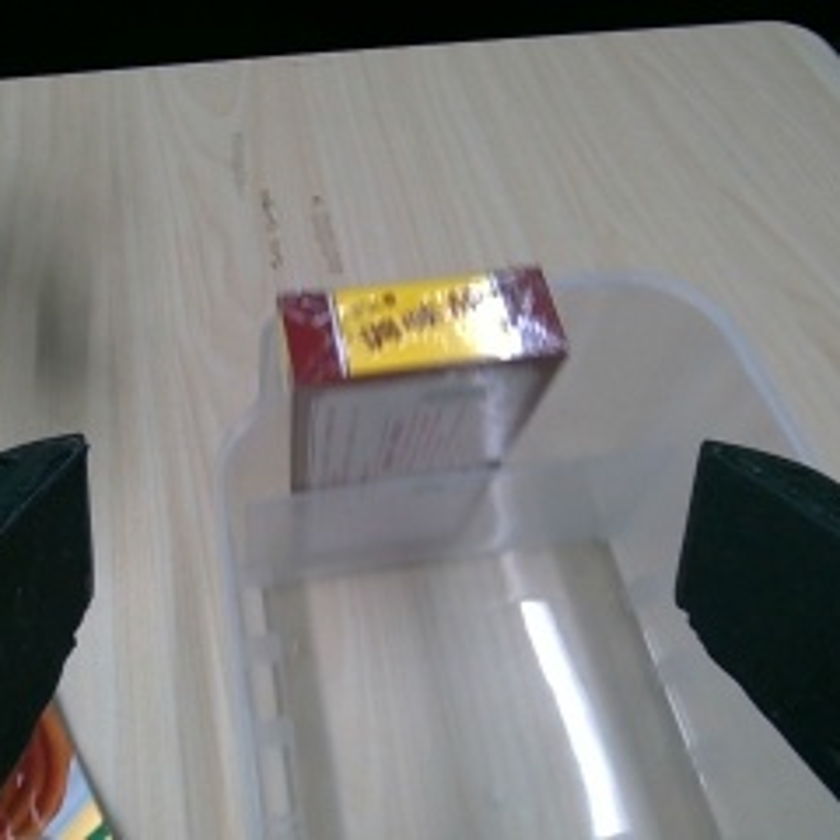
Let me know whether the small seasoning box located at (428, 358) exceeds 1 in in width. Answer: yes
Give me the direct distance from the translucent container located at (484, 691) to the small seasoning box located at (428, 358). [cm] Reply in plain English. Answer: In the real scene, the translucent container located at (484, 691) and the small seasoning box located at (428, 358) are separated by 13.3 cm, point to point.
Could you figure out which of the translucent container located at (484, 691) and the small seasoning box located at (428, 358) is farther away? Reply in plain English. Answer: Seen from the camera, of the translucent container located at (484, 691) and the small seasoning box located at (428, 358) the further one is the translucent container.
